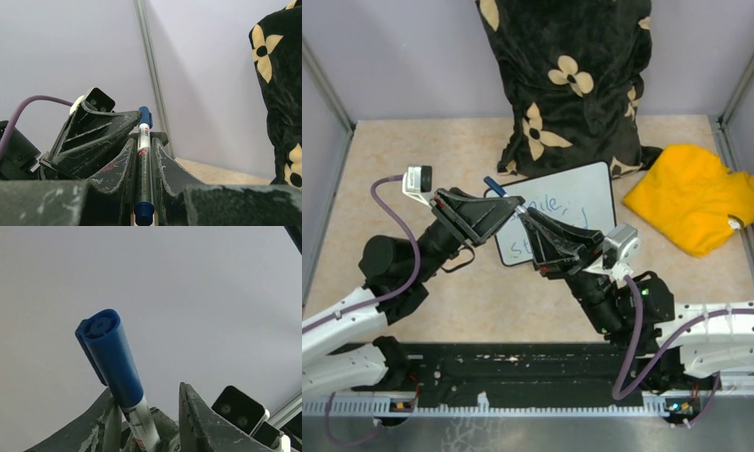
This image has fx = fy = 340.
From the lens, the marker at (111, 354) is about 0.097 m away.
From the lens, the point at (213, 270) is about 0.788 m away.
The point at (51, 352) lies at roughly 0.741 m from the camera.
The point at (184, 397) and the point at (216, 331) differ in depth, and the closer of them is the point at (184, 397).
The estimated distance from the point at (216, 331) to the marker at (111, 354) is 0.723 m.
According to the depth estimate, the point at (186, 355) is 0.793 m from the camera.
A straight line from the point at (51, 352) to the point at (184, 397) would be 0.660 m long.
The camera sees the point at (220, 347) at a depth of 0.805 m.
